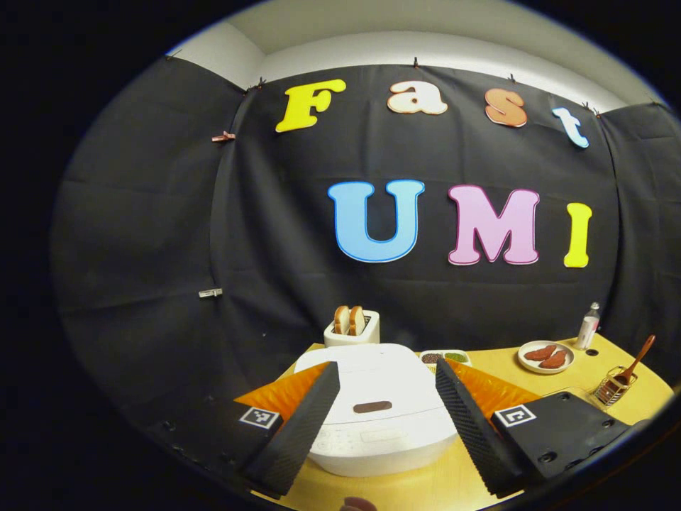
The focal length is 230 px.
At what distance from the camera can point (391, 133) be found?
0.701 metres

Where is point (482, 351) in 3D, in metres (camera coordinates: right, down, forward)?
(0.467, 0.376, 0.593)

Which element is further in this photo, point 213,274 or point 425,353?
point 213,274

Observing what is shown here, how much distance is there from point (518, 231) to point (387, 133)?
61.6cm

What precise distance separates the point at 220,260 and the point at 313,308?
445 mm

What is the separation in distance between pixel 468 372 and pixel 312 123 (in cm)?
96.9

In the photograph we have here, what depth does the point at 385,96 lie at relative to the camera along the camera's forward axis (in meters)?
0.681

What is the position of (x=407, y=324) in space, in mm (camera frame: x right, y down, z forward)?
(231, 281, 745)

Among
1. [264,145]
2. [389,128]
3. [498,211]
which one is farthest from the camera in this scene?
[264,145]

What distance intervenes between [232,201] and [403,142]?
0.713 meters

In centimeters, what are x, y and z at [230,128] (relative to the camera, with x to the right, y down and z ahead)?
(-56.3, -67.6, 82.8)

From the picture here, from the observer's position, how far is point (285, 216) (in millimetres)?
815

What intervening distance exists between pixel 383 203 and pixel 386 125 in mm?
348

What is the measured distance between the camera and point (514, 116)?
508 mm

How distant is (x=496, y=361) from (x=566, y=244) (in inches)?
21.51

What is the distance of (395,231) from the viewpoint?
73.5 cm

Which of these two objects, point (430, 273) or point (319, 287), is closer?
point (430, 273)

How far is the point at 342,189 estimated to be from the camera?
29.89 inches

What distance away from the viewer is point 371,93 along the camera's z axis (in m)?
0.692

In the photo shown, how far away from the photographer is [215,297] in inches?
32.35

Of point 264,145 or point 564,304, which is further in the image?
point 264,145

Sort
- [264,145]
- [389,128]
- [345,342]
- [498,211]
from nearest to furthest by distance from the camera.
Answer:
[345,342], [498,211], [389,128], [264,145]

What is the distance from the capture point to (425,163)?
683 mm
